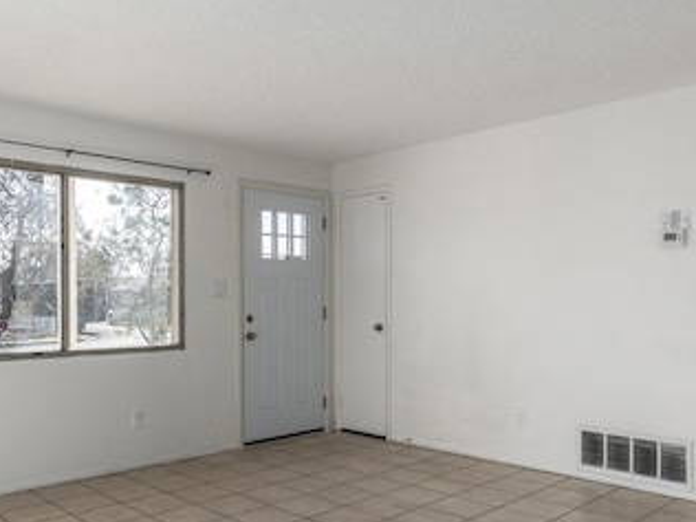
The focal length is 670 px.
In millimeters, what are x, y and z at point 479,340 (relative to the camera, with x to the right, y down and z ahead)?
(985, 618, 5289)

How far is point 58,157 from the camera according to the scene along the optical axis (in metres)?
4.39

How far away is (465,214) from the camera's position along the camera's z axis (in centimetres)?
540

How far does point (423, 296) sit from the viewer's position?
222 inches

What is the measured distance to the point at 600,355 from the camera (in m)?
4.68

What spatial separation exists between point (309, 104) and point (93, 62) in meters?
1.44

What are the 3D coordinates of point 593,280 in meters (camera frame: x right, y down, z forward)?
(1.63, 0.14, 4.73)

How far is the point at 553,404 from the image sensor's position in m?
4.87

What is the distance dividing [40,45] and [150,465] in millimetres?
3019

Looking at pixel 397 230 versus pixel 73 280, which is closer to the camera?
pixel 73 280

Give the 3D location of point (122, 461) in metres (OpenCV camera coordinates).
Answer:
(-1.64, 1.45, 4.64)

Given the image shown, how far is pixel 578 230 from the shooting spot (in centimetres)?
482

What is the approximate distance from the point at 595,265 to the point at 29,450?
3.96 meters

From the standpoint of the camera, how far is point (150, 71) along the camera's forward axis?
3.70m

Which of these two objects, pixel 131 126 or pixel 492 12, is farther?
pixel 131 126

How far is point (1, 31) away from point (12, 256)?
159 centimetres

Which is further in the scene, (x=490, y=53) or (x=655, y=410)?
(x=655, y=410)

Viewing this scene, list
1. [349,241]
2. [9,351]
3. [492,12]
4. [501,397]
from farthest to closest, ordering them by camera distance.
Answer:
[349,241], [501,397], [9,351], [492,12]

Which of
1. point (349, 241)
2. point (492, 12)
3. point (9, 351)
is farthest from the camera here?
point (349, 241)

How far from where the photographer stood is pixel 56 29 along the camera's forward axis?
309 cm

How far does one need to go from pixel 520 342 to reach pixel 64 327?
326 centimetres

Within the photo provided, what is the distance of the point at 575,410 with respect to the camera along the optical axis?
4.77 metres

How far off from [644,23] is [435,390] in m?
3.15
